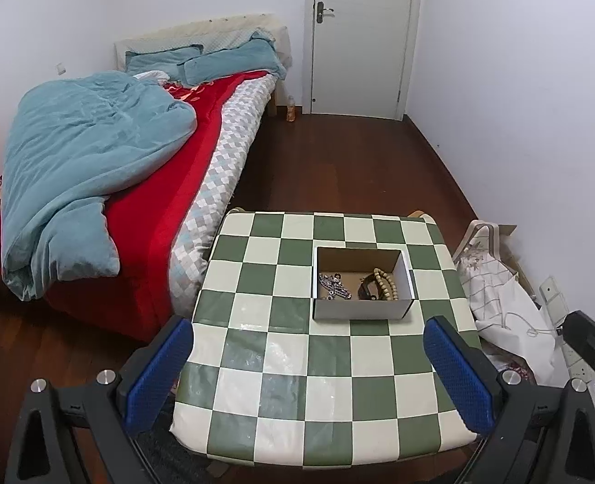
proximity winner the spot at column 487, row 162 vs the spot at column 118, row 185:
the spot at column 118, row 185
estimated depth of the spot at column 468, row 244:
90.6 centimetres
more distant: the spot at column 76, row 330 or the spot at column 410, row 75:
the spot at column 410, row 75
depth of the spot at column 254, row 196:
150.9 centimetres
